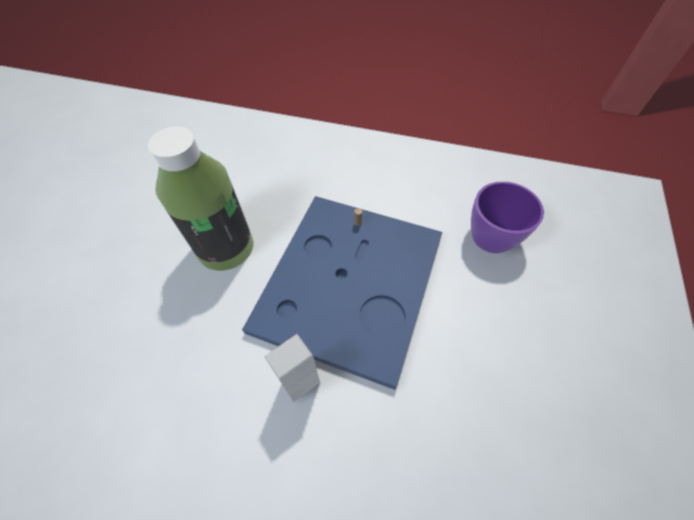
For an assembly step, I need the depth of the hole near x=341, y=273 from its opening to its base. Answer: around 0.8 cm
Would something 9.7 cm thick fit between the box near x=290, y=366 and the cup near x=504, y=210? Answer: yes
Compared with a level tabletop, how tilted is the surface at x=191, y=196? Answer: around 61°
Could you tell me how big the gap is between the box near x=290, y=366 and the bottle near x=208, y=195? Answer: around 11.6 cm
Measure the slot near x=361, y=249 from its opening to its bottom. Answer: around 0.4 cm
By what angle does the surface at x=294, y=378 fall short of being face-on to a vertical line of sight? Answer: around 90°
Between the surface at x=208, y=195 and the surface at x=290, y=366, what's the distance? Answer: around 13.7 cm
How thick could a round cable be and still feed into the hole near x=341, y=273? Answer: around 1.1 cm
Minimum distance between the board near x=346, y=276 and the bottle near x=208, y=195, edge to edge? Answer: around 3.3 cm
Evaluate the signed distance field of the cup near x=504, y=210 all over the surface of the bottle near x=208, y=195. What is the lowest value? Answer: around 20.3 cm
